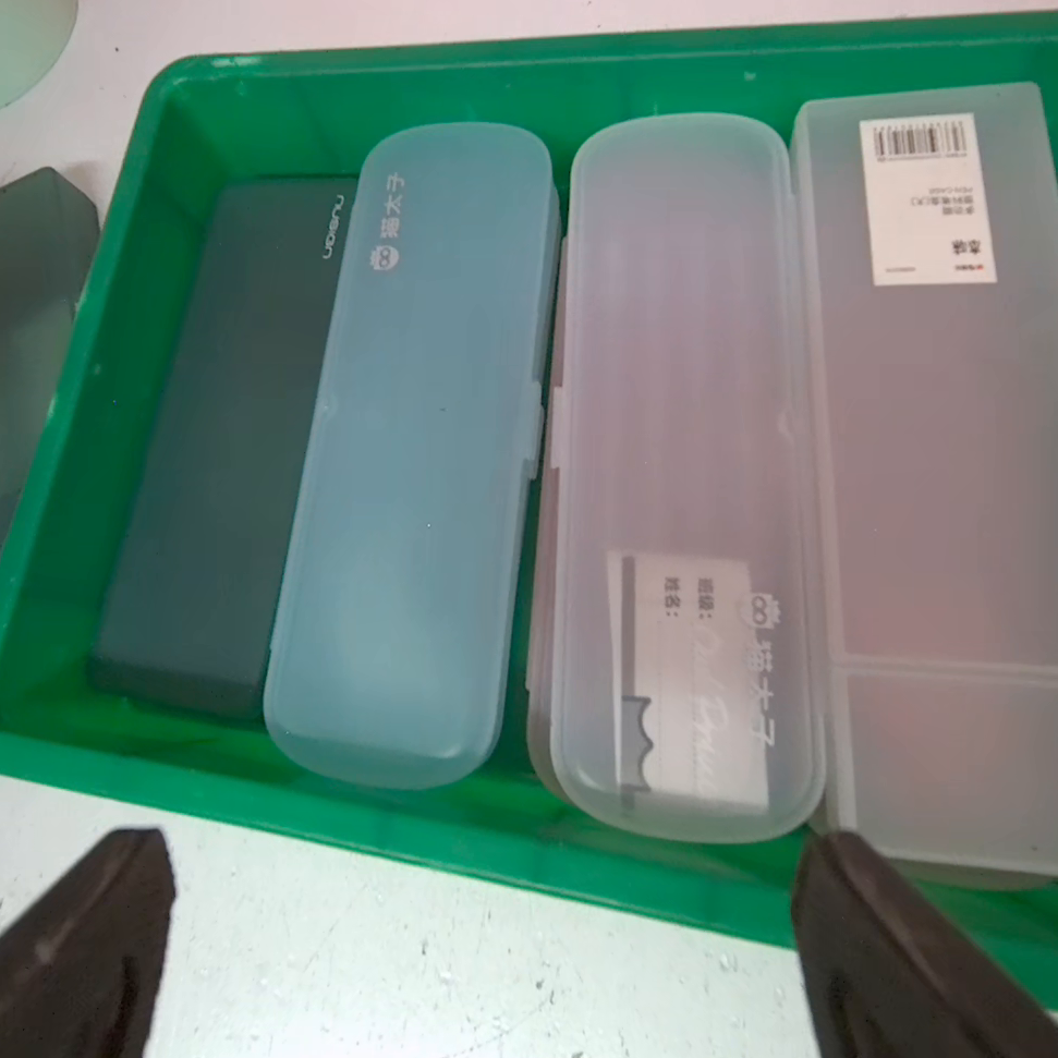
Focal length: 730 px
A string stretched from the pale blue case located at (389, 643) to the barcode label located at (926, 190) would measure 8.5 inches.
Measured along its longest side, the barcode label located at (926, 190) is about 2.2 inches.
The pale blue case lies at roughly 9.0 inches from the camera.
